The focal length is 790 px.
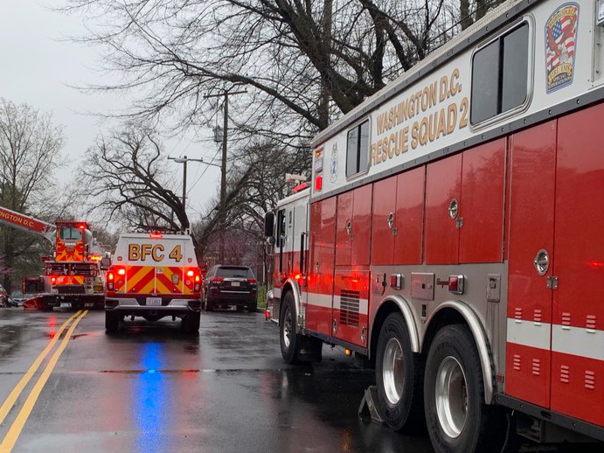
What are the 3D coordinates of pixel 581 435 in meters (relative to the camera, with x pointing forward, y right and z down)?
(5.08, 1.77, 1.32)

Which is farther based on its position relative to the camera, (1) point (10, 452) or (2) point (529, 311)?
(1) point (10, 452)

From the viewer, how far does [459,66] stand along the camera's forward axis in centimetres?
647

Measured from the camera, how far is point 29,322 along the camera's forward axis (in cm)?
2130

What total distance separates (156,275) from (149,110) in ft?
13.9

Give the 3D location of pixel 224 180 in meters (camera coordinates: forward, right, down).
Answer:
(37.07, -3.63, -2.15)

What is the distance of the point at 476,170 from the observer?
5.99 m

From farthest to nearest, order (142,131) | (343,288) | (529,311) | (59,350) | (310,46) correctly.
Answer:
(142,131) > (310,46) > (59,350) > (343,288) > (529,311)

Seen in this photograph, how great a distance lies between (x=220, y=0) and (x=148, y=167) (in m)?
32.9

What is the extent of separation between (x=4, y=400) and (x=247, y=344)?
7.09 meters

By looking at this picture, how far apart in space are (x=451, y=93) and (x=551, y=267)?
87.8 inches

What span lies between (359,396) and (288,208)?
3983mm

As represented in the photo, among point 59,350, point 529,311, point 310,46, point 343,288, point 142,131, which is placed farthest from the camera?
point 142,131

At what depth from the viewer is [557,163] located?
487cm

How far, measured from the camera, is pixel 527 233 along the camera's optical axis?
5158 mm

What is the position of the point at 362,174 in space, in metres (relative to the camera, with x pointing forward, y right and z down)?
(8.87, 0.67, -0.58)

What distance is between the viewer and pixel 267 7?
1768 cm

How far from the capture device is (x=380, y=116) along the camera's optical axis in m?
8.43

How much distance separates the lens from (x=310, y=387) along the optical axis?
10381 mm

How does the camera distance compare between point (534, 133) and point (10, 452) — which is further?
point (10, 452)

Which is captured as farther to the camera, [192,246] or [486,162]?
[192,246]

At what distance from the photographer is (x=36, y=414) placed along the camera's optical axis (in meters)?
8.21

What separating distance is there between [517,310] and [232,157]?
30.9 metres
